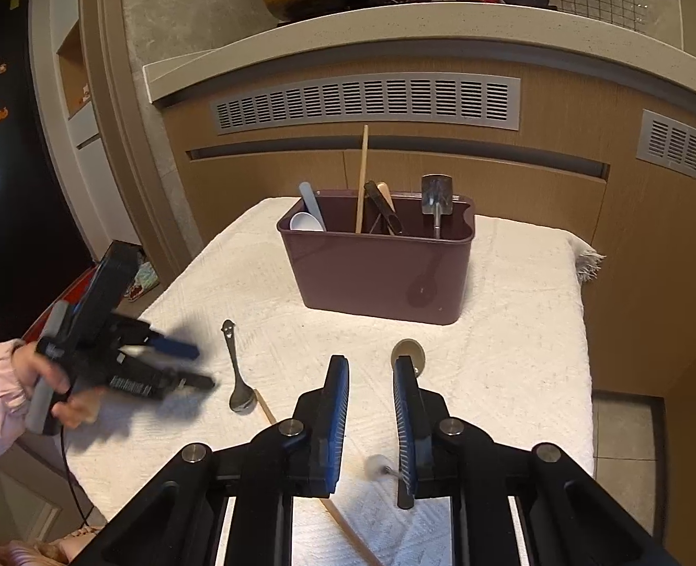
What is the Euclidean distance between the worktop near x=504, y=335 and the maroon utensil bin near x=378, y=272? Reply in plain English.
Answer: That's roughly 14 cm.
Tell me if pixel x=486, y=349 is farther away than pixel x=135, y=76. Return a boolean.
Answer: False
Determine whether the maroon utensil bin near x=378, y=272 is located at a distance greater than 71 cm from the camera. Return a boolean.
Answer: False
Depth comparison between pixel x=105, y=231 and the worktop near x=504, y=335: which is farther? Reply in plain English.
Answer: Pixel x=105, y=231.
